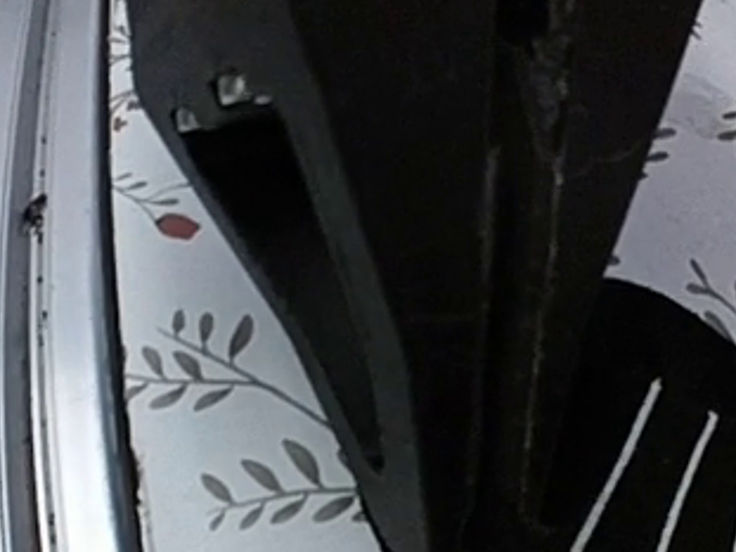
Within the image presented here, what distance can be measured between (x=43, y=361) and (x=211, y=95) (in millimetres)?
66

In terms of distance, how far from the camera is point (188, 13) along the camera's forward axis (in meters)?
0.079

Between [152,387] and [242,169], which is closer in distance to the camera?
[242,169]

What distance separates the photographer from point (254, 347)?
0.134 meters

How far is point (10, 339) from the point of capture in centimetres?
13.4

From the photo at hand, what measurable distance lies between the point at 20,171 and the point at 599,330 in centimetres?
12.0

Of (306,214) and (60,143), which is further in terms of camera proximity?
(60,143)

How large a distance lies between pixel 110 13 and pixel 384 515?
0.152m

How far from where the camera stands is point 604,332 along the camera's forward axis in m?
0.130

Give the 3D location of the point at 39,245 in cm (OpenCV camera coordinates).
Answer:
(-6.4, -0.6, 14.8)

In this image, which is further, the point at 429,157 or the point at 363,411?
the point at 363,411

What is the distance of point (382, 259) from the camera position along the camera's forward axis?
7.2 cm

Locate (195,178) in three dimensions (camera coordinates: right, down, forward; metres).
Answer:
(-0.024, -0.013, 0.108)

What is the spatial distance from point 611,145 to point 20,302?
108mm

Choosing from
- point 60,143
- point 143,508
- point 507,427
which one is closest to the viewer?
point 507,427

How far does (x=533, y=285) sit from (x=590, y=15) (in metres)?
0.029

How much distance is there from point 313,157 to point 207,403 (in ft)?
0.220

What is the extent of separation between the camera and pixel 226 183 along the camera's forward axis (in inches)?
4.21

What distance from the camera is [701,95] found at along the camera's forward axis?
0.180m

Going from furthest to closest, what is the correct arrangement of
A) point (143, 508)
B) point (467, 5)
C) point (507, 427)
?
point (143, 508) > point (507, 427) > point (467, 5)

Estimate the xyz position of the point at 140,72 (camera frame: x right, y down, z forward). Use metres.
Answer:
(-0.032, -0.028, 0.107)

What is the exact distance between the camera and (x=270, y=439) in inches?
4.85

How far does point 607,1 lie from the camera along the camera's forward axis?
0.073m
